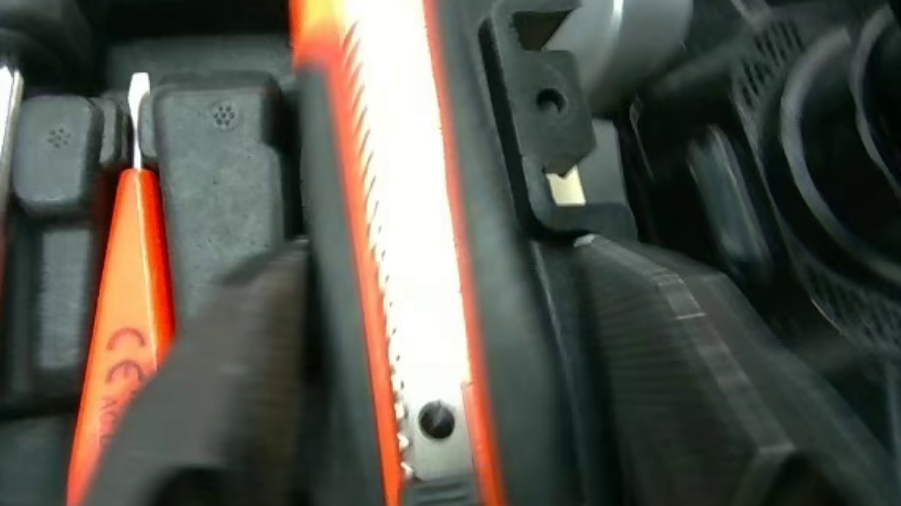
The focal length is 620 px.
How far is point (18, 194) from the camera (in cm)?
10.0
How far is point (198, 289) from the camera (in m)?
0.101
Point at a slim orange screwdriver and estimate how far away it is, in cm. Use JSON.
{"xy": [133, 330], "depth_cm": 9.7}
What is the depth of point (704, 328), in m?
0.069
